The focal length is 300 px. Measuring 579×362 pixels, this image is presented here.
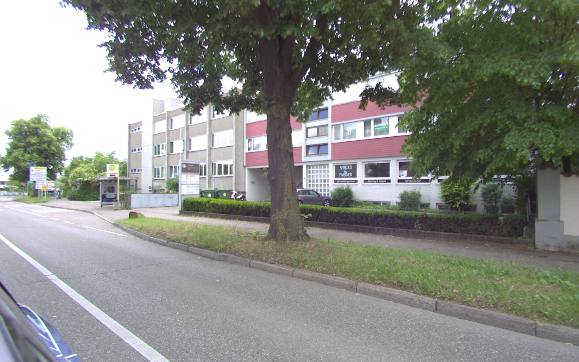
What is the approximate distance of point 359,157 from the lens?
23263mm

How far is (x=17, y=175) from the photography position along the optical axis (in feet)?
168

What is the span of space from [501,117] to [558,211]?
2.48 metres

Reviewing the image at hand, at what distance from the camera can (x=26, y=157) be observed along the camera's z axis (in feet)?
162

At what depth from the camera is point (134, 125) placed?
1939 inches

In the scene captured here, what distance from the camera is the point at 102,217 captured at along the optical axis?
65.2 feet

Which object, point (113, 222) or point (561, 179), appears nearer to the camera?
point (561, 179)

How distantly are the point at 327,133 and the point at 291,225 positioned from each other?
21.3 m

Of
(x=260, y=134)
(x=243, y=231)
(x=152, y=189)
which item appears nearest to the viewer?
(x=243, y=231)

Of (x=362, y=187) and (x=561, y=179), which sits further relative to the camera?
(x=362, y=187)

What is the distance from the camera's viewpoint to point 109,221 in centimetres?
1663

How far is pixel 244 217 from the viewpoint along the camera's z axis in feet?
47.0

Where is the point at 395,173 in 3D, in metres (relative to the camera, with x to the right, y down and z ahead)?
(7.94, -0.44, 21.57)

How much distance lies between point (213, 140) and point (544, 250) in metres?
32.5

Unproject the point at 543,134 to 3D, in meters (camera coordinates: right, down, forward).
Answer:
(4.97, -0.85, 5.79)

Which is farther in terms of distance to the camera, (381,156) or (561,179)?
(381,156)

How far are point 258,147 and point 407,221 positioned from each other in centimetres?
2344

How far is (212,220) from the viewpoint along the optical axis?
15495 mm

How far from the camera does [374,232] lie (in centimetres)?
978

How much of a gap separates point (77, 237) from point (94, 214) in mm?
12059

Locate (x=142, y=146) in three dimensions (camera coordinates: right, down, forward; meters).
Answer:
(-21.99, -5.05, 46.51)

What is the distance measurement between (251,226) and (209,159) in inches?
931

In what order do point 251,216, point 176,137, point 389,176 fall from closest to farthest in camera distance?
point 251,216
point 389,176
point 176,137
